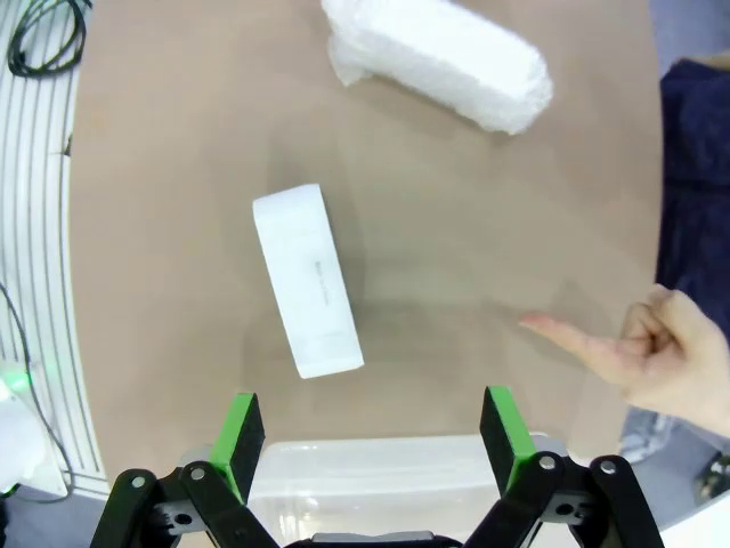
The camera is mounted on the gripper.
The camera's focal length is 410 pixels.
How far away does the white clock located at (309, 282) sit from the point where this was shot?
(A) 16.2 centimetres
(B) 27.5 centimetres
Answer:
B
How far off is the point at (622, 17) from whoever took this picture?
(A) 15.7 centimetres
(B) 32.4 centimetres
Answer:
B
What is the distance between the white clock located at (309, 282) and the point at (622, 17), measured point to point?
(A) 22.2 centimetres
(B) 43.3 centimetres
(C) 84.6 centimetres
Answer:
B
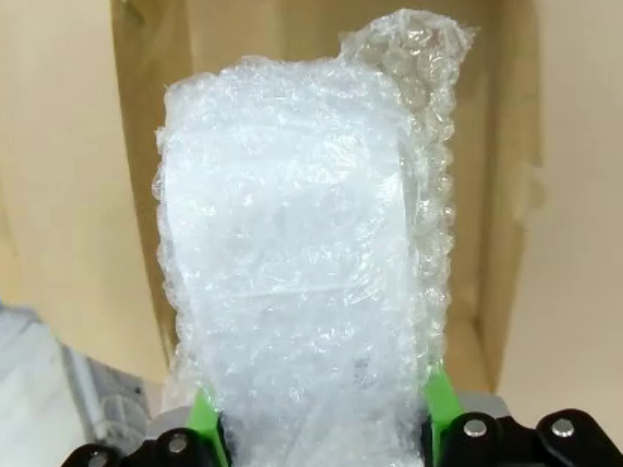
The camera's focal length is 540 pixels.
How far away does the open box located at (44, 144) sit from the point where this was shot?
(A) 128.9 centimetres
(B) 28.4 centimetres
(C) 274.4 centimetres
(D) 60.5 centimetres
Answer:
B
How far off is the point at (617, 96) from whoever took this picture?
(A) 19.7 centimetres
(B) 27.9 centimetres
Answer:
B
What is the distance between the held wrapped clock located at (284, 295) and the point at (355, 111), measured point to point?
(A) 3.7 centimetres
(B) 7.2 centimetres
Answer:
A
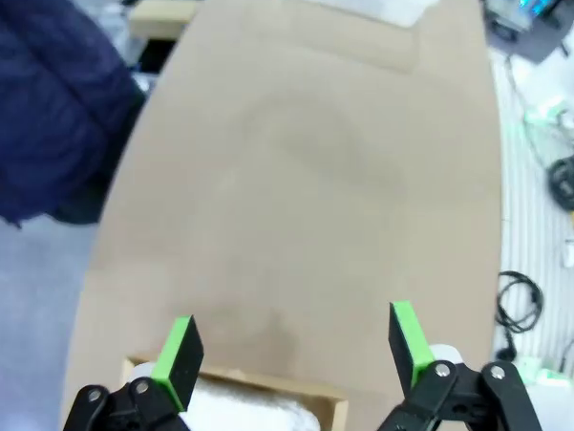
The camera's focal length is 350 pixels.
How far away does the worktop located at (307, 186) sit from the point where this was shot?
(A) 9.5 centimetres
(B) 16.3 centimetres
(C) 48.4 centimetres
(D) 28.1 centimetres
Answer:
C
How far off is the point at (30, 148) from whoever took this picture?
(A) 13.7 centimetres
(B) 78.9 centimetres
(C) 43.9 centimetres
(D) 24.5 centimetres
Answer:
C
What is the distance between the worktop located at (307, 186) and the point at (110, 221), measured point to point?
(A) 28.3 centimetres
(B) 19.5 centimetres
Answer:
A
